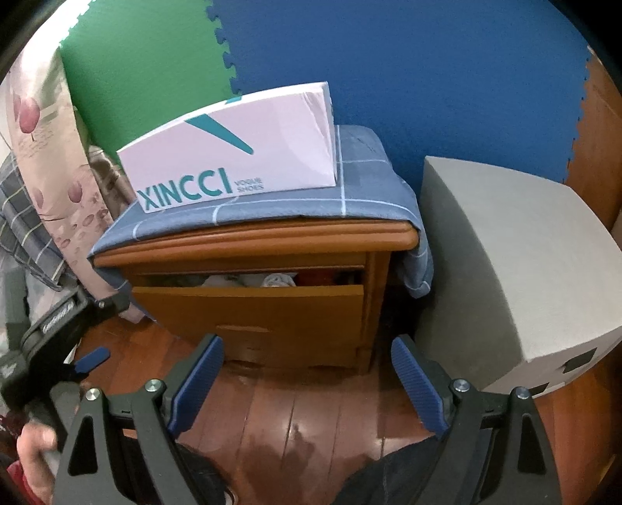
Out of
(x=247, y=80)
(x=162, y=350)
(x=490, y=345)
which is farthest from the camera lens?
(x=162, y=350)

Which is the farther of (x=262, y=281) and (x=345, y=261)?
(x=262, y=281)

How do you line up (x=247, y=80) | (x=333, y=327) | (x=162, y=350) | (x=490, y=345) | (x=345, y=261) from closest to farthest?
(x=490, y=345) < (x=345, y=261) < (x=333, y=327) < (x=247, y=80) < (x=162, y=350)

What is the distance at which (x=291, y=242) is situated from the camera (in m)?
0.226

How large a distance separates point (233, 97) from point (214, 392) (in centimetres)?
79.3

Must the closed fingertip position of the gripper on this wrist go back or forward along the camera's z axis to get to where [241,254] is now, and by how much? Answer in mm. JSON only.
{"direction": "forward", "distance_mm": 110}

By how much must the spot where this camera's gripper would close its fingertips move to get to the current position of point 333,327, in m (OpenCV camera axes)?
(0.038, 0.052, 0.221)

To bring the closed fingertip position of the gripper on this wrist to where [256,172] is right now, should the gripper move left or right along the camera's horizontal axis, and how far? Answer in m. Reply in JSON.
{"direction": "left", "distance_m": 0.059}

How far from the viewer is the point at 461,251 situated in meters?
0.269

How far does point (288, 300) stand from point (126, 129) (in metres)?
0.808

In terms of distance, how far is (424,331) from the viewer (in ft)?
1.395

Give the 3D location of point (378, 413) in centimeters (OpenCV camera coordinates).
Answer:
(17.4, 35.5, 49.0)

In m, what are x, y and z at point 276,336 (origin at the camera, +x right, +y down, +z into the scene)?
(-0.053, 0.117, 0.395)

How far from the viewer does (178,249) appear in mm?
249

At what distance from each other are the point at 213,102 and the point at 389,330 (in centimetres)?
79.4

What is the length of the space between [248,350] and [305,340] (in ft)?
0.502

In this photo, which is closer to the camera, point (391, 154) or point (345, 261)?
point (345, 261)

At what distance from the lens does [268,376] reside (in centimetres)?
59.9

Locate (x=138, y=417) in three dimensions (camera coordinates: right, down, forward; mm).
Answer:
(-53, 47, 50)

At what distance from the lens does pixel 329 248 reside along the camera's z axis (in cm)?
22.4

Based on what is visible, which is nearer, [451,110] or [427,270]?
[427,270]

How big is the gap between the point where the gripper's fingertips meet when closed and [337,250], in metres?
0.113

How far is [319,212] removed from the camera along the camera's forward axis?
0.213m

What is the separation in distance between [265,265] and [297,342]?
17.6cm

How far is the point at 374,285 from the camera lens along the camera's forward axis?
0.307 metres

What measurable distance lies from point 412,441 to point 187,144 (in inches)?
27.94

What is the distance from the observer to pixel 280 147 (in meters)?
0.229
